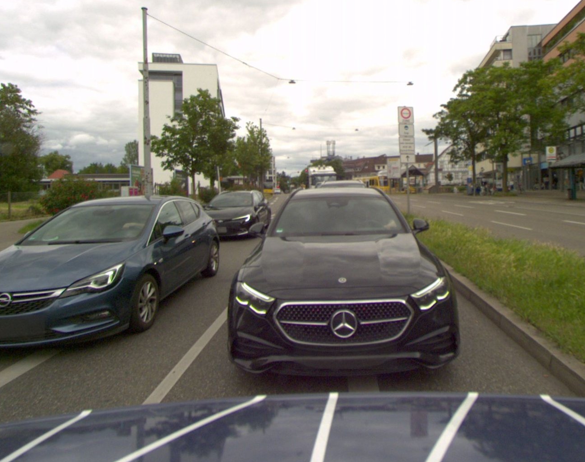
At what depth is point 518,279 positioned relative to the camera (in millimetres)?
5215

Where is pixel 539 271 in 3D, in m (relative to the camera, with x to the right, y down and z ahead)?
(3.58, 0.58, 5.67)

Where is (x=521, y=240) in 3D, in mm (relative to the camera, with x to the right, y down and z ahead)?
(6672, 265, 11352)

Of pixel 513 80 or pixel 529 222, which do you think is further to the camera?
pixel 513 80

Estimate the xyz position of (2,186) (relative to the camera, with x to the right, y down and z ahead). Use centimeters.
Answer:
(-3273, -540, 5076)

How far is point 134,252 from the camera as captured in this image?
4.96 metres

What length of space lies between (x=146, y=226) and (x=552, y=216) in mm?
19183

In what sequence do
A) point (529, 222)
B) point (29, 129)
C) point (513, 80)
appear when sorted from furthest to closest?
point (29, 129)
point (513, 80)
point (529, 222)

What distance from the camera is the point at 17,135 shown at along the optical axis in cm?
4975

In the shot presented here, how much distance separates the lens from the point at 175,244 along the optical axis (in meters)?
5.34

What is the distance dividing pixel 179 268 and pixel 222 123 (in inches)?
932

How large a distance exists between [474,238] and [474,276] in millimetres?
3510

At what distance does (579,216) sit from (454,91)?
78.2ft

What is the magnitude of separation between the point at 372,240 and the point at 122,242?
322cm

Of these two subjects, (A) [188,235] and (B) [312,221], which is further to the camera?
(A) [188,235]

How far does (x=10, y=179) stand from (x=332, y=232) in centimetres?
5518

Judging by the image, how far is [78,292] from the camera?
413cm

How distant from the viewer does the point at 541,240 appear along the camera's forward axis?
1128 centimetres

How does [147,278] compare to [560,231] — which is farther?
[560,231]

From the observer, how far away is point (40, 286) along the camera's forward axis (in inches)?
165

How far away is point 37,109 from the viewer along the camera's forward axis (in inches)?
2290

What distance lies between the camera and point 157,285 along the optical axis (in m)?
5.16

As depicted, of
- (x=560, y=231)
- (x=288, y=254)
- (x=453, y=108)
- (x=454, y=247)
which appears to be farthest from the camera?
(x=453, y=108)
